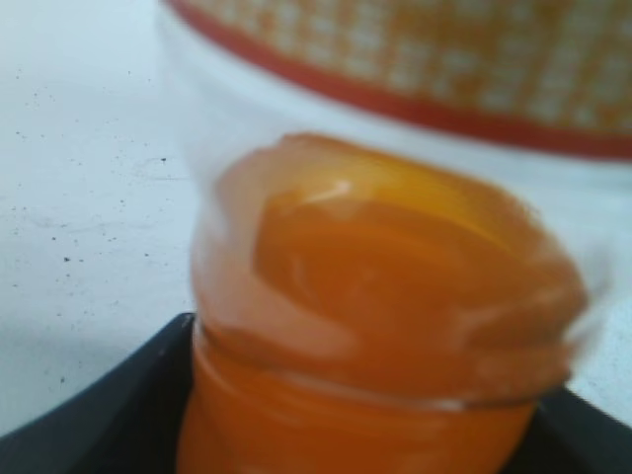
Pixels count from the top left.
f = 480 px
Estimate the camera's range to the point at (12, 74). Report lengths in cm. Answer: 29.4 cm.
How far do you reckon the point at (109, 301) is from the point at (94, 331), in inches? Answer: 0.6 in.
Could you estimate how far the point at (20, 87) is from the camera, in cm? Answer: 28.5 cm.
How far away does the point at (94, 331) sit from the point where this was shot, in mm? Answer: 179 mm.
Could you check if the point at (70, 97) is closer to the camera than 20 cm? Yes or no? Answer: No.
